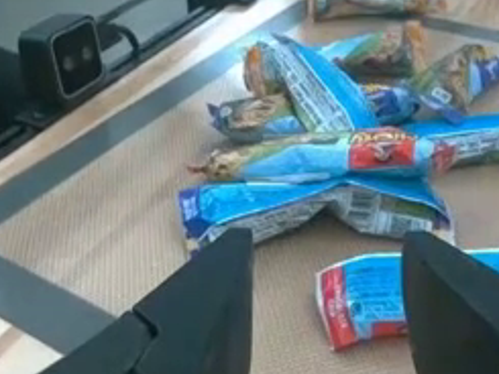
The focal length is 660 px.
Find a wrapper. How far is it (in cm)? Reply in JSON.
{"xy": [390, 208], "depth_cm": 30.6}
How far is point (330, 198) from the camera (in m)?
0.306
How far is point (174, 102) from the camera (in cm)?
43.7
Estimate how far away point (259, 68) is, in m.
0.410
